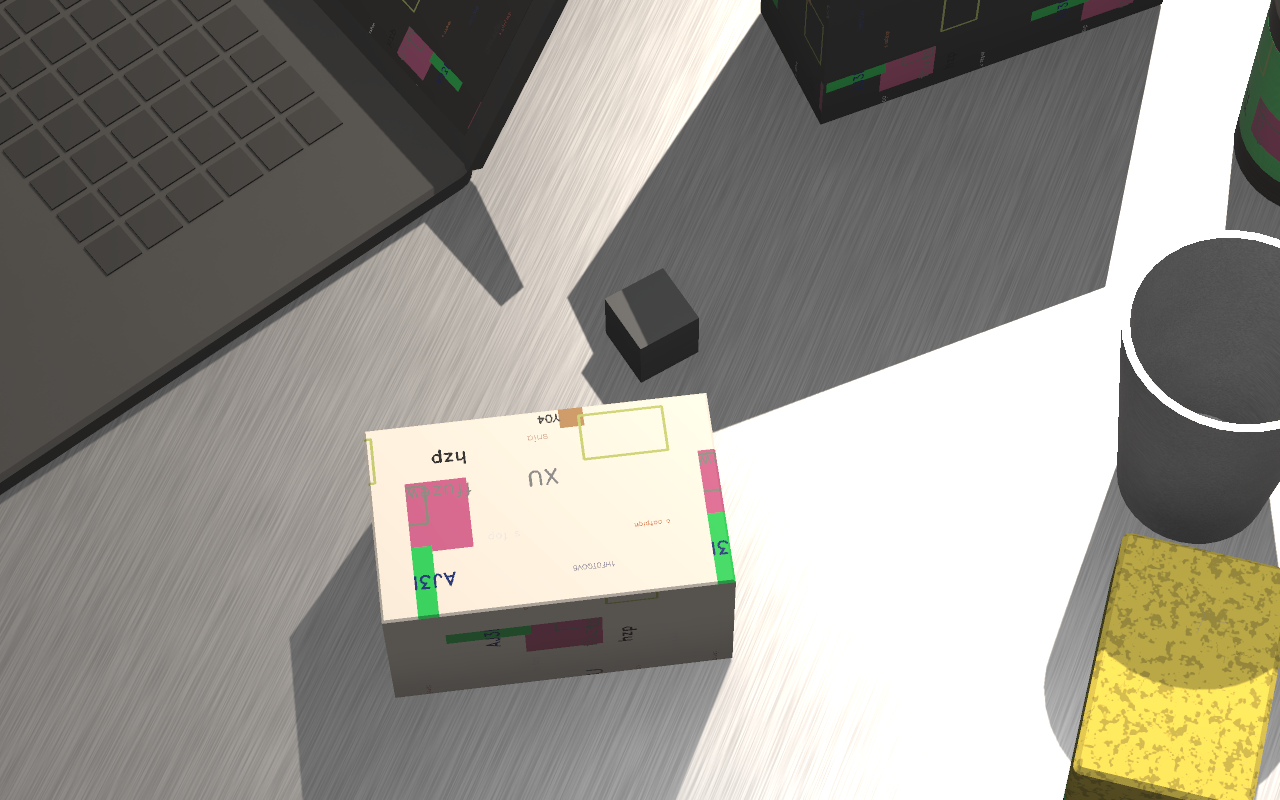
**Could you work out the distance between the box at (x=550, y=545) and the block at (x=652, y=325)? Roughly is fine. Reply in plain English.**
Around 122 millimeters, point to point.

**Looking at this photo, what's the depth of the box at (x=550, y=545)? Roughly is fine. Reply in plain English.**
Maybe 1105 millimeters.

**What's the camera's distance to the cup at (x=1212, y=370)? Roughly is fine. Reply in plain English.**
1175 millimeters or so.

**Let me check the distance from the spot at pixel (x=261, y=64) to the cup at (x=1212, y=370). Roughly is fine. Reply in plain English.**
That's roughly 391 millimeters.

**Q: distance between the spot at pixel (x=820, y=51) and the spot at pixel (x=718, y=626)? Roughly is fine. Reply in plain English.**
They're about 240 millimeters apart.

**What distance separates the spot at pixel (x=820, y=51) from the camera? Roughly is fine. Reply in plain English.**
I'd estimate 1229 millimeters.

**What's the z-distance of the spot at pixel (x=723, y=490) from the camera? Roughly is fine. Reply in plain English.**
About 1187 millimeters from the camera.

